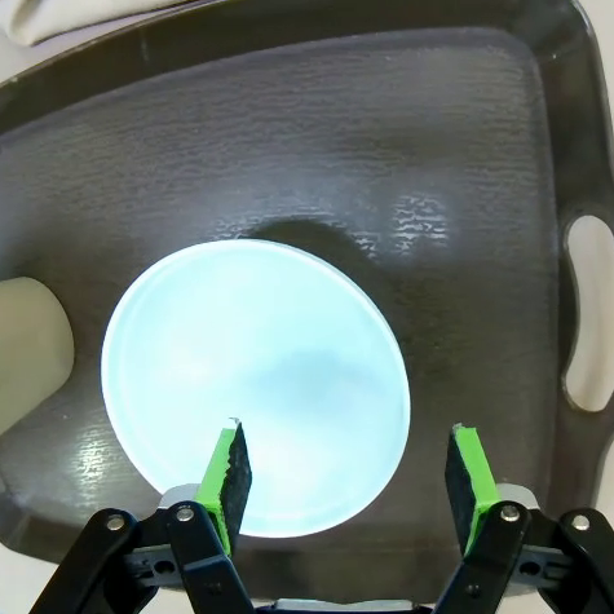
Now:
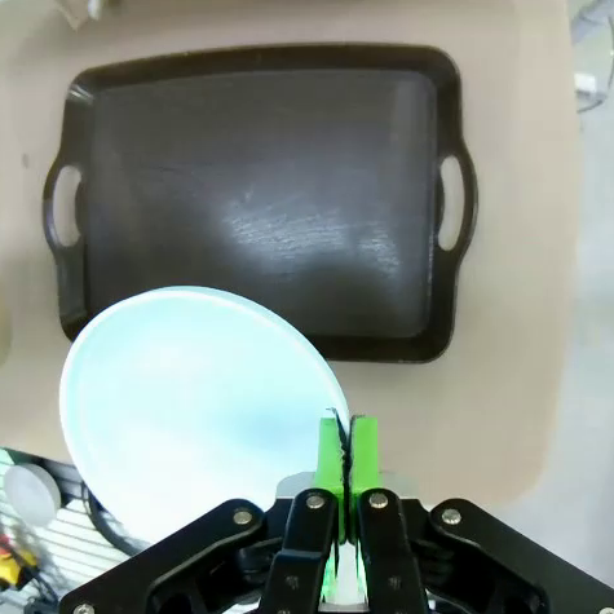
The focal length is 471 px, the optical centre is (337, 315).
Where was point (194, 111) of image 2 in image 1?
[60, 181]
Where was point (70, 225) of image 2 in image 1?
out of view
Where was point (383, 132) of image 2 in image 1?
[440, 171]
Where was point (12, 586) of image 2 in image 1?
out of view
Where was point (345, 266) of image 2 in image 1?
hidden
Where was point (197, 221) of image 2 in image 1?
hidden
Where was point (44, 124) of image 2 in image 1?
out of view
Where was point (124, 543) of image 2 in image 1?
out of view
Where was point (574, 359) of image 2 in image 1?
out of view
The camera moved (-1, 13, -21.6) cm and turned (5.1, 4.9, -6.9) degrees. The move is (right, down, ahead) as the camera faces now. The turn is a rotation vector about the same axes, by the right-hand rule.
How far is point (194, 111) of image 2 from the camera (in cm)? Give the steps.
Same point in image 1: (60, 181)
Lens distortion: too large to triangulate
Depth by eye ≈ 41.2 cm
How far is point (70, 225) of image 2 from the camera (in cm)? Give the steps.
Same point in image 1: out of view, so can't triangulate
Depth by eye ≈ 44.1 cm
